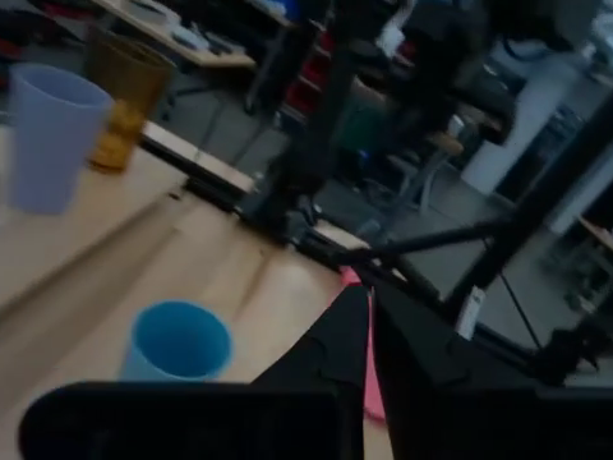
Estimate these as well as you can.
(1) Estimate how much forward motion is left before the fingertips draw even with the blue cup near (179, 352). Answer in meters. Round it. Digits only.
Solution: 0.20
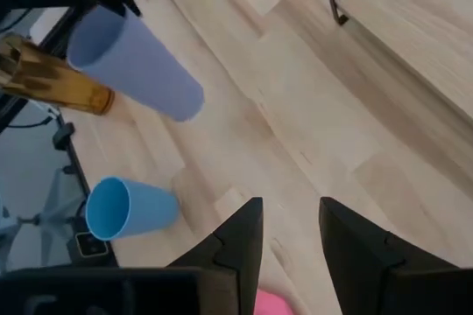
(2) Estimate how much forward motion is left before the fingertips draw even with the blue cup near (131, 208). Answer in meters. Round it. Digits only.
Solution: 0.20
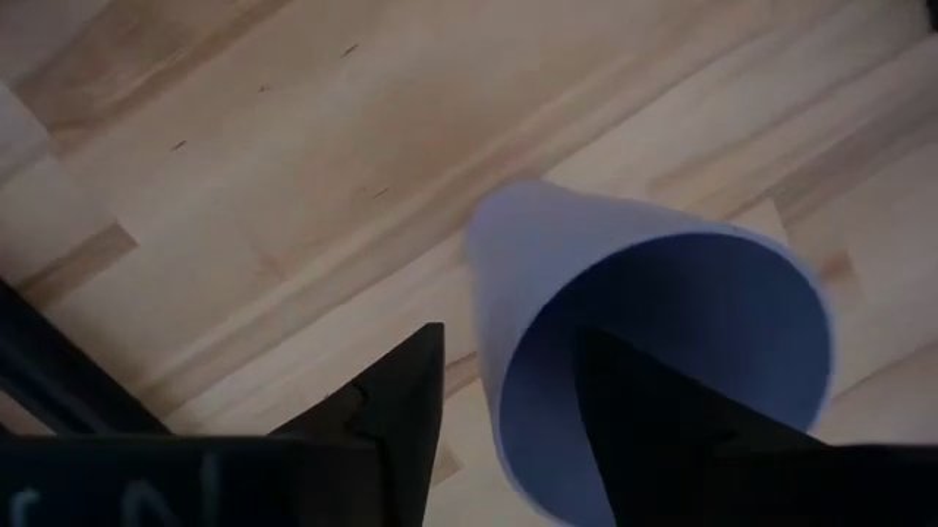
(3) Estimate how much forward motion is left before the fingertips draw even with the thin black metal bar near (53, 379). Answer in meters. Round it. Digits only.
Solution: 0.07
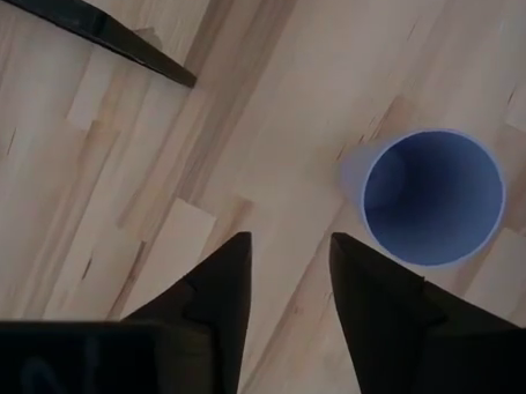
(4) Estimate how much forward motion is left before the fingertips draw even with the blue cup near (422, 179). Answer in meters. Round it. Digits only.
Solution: 0.18
